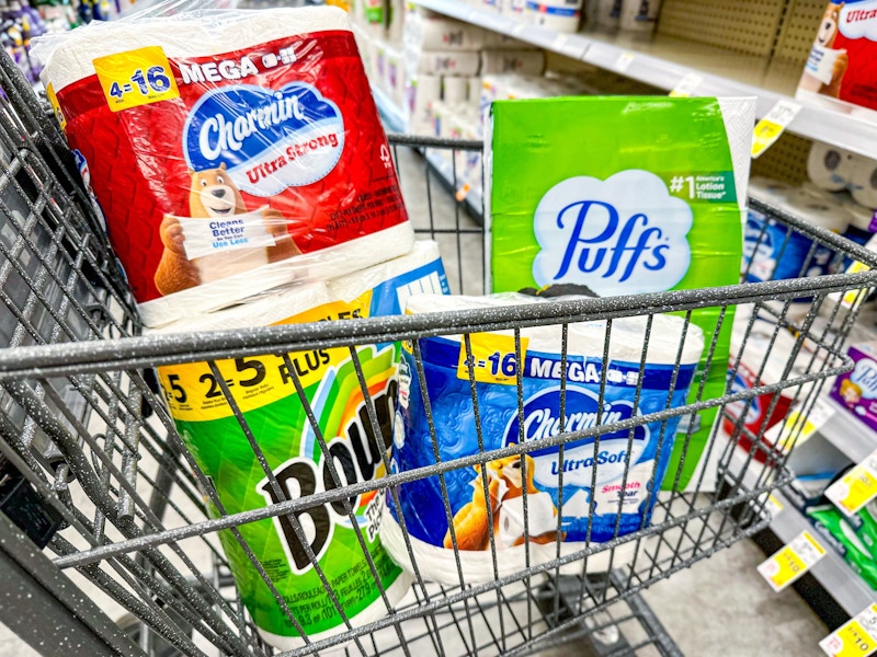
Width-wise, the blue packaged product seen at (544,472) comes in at 0.232 metres.
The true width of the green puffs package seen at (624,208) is 0.275 metres.
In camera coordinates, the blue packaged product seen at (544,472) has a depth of 0.553 metres.
